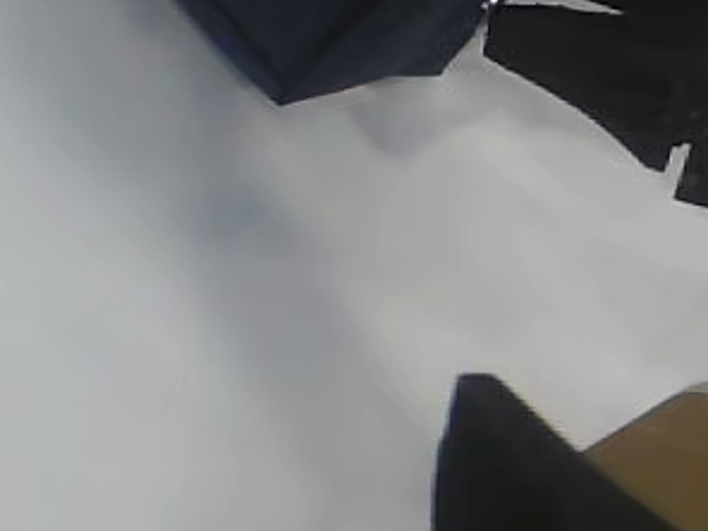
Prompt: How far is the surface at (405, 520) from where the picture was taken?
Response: 43.1 cm

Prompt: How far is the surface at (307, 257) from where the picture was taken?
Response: 45.4 cm

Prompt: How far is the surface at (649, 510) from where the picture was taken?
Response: 9.8 cm

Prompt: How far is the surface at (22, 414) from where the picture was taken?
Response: 38.8 cm

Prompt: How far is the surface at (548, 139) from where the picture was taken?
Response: 52.5 cm

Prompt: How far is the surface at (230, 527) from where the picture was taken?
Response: 40.4 cm

